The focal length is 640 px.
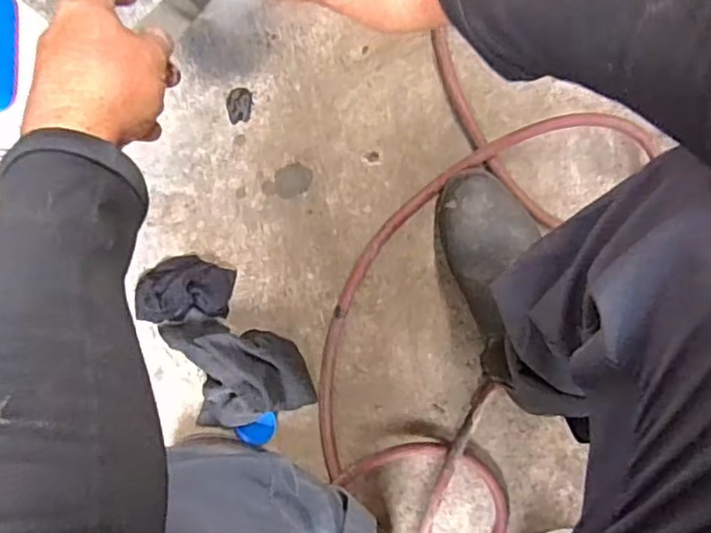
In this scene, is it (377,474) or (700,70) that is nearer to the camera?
(700,70)

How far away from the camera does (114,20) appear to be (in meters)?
0.332

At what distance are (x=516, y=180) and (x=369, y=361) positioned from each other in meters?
0.252

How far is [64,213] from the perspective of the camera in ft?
0.914

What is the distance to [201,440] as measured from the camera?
2.307ft

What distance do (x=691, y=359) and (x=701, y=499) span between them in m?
0.070

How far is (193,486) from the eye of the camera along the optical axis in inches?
12.40

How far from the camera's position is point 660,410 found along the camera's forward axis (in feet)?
0.995

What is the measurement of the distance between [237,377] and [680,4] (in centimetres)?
55.2

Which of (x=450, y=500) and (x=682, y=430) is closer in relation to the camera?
(x=682, y=430)

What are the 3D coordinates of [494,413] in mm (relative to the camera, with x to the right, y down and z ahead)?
(149, 158, 691)

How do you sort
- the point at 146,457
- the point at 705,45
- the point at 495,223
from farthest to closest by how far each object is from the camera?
the point at 495,223 → the point at 146,457 → the point at 705,45

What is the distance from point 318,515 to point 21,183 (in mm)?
341

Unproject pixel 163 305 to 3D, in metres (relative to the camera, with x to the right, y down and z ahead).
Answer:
(-0.209, 0.043, 0.703)

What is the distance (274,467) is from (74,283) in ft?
0.549

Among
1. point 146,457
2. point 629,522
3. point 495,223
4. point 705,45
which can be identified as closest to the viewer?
point 705,45

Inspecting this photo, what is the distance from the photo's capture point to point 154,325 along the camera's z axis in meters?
0.712

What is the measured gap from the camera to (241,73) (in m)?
0.713

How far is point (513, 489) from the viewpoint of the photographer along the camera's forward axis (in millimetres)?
692

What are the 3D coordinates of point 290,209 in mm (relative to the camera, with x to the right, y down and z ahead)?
(-72, -63, 709)

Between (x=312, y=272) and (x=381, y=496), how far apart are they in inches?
10.04

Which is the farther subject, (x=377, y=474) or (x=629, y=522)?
(x=377, y=474)

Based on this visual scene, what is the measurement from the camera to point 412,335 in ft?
2.304
